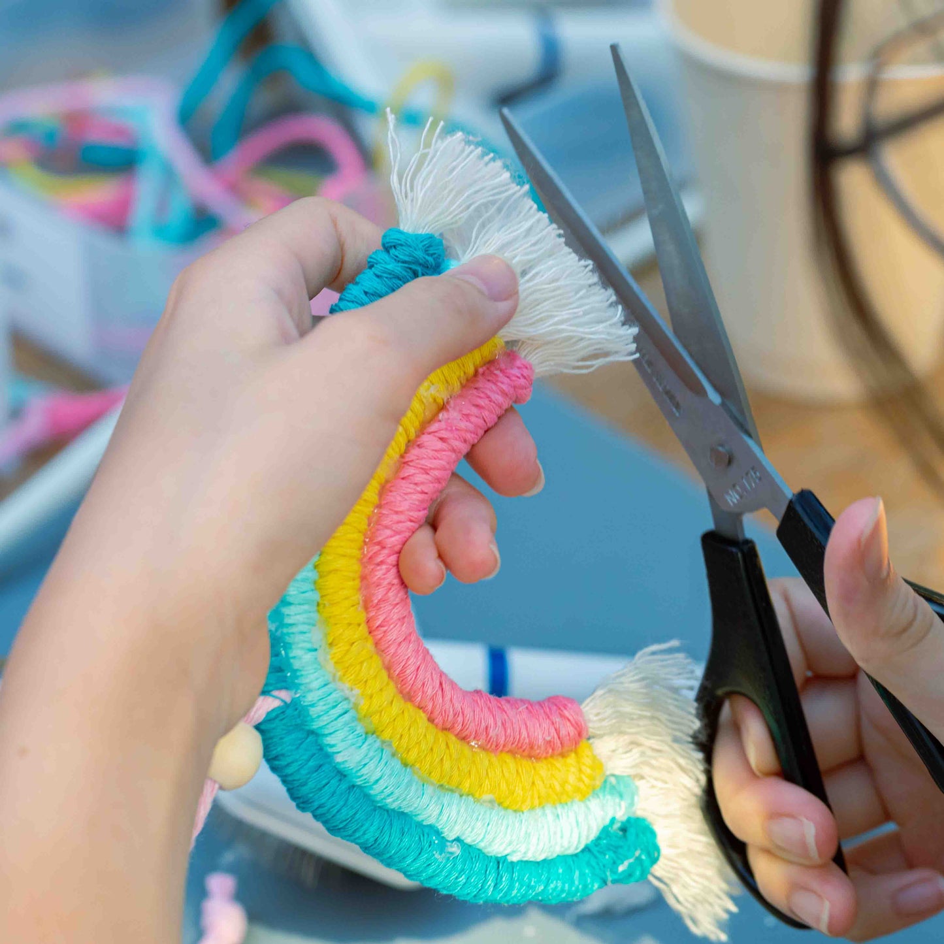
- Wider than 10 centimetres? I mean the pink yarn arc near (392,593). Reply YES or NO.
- NO
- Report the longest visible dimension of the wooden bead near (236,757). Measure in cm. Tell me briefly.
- It comes to about 1.2 centimetres.
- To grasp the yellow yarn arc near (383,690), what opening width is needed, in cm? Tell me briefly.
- Best guess: 6.2 centimetres.
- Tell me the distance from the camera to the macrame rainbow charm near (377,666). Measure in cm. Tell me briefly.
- It's 27.7 centimetres away.
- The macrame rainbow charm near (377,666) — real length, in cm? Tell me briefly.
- It comes to about 13.6 centimetres.
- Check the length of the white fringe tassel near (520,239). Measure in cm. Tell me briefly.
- It's 5.9 centimetres long.
